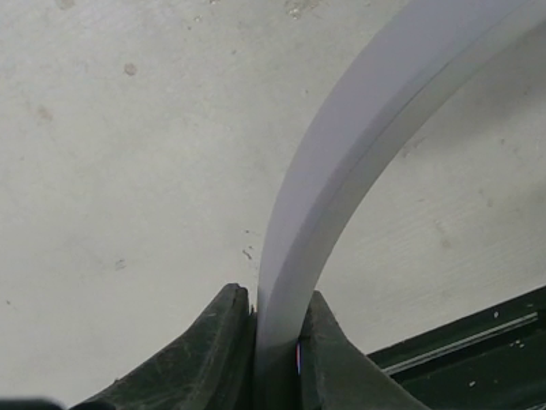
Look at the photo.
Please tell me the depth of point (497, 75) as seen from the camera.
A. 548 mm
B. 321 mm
B
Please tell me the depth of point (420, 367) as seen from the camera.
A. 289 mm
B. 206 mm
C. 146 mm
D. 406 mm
D
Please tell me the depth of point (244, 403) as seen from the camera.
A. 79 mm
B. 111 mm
B
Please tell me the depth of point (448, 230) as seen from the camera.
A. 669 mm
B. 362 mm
B
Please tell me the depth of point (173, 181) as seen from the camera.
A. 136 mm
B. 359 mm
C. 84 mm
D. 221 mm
B
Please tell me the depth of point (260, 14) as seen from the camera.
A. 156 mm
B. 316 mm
B
